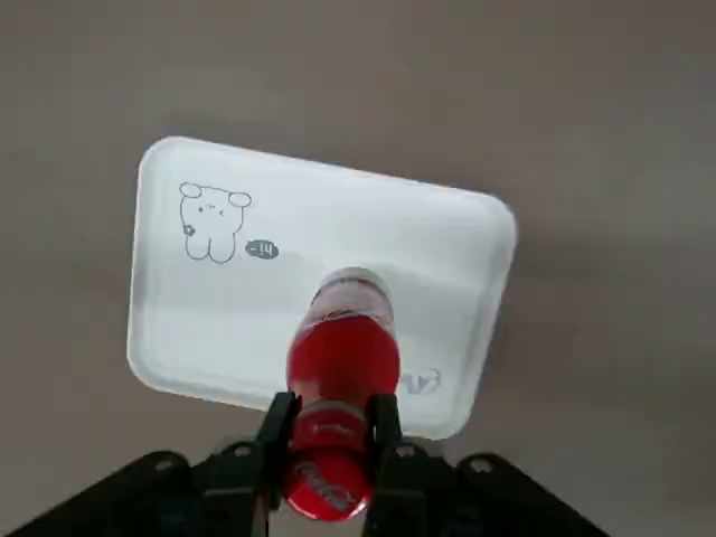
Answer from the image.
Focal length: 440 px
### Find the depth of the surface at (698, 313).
36.7 cm, roughly.

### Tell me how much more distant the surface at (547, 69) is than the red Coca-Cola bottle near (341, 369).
The surface at (547, 69) is farther by 15.6 cm.

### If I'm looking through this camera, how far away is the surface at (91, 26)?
Roughly 32.8 cm.

